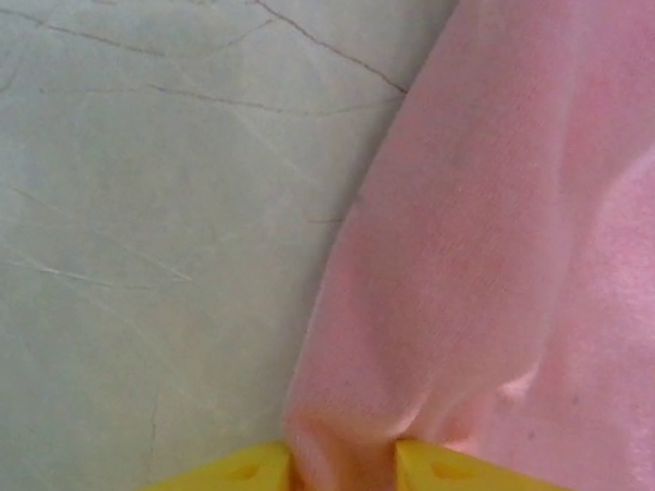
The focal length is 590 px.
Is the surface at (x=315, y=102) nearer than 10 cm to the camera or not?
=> Yes
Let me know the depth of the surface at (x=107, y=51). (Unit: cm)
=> About 7.4 cm
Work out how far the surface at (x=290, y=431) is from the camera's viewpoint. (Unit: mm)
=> About 89 mm
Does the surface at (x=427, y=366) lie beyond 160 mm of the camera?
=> No
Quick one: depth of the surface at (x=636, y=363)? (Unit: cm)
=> About 10.9 cm
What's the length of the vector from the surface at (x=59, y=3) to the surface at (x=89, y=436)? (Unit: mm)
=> About 58 mm
